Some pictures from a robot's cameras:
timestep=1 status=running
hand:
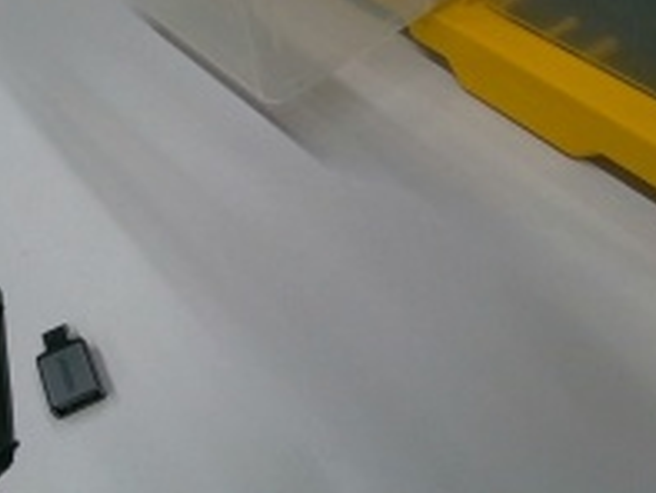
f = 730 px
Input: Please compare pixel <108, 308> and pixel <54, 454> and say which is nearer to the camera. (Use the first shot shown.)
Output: pixel <54, 454>
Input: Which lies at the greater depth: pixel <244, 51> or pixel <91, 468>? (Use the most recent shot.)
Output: pixel <244, 51>
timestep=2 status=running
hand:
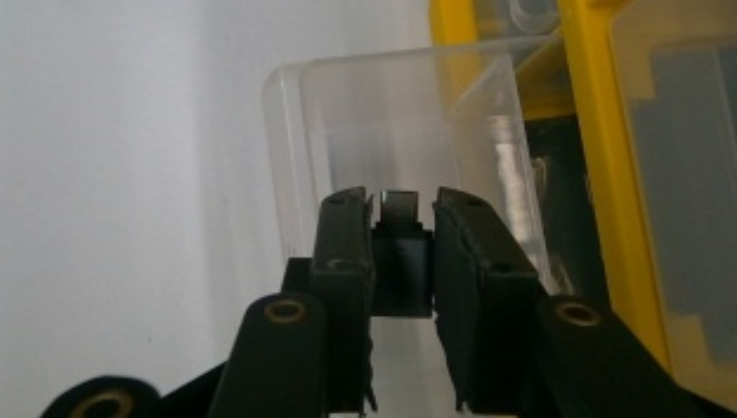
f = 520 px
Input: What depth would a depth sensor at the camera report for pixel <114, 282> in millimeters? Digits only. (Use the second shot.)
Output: 238
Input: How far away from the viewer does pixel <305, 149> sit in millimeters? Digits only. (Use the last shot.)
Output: 152
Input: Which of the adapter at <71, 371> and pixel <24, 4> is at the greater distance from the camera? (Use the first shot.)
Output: pixel <24, 4>
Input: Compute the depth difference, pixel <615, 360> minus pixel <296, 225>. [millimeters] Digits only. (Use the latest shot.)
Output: -90
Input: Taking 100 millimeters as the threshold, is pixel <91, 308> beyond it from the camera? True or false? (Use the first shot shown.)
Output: True
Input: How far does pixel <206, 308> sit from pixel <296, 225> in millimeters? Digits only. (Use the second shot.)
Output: 115
